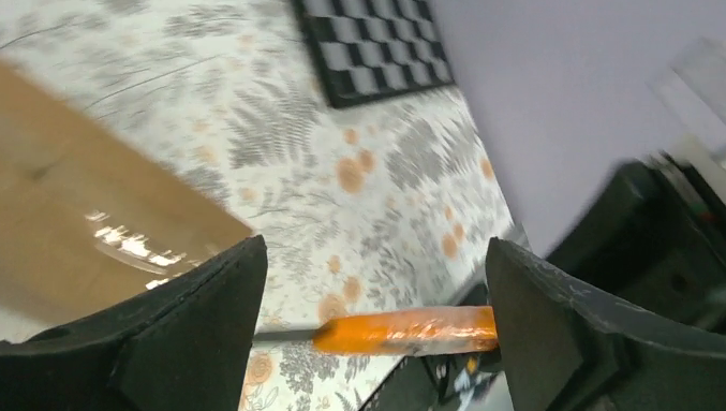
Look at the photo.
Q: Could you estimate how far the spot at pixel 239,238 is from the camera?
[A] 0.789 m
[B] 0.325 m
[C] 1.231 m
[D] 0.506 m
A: B
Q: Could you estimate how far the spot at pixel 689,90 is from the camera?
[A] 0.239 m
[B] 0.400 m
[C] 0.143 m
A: C
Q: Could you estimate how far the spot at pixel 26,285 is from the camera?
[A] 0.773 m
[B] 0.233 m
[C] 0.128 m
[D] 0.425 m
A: B
